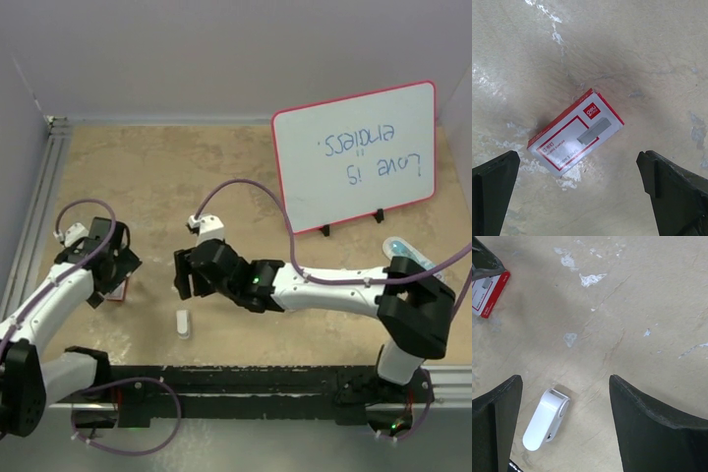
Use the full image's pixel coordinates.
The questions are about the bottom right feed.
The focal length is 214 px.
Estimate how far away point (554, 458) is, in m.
0.260
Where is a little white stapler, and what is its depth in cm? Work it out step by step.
Position in the image: (547, 419)
Edge pixels: (531, 451), (559, 392)
Size in the image = sqrt((559 - 531)^2 + (451 - 392)^2) = 65 px
True size ≈ 6.9 cm
Depth = focal length * true size / size in the image = 214 * 6.9 / 65 = 22.7 cm
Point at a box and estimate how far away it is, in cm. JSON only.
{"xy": [486, 296], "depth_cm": 27.0}
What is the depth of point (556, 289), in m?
0.255
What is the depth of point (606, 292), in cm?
23.5
